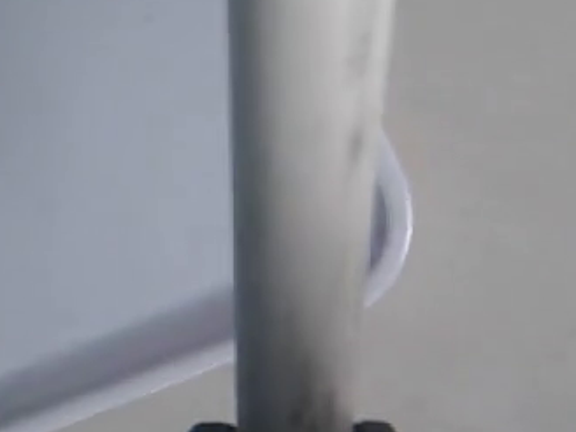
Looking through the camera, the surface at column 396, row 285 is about 23 centimetres away.
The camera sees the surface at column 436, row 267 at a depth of 23 centimetres.
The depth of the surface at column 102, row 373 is 25 centimetres.
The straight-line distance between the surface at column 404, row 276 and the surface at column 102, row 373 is 9 centimetres.
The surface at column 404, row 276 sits 23 centimetres from the camera.
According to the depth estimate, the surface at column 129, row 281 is 25 centimetres from the camera.
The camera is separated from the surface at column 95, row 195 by 24 centimetres.
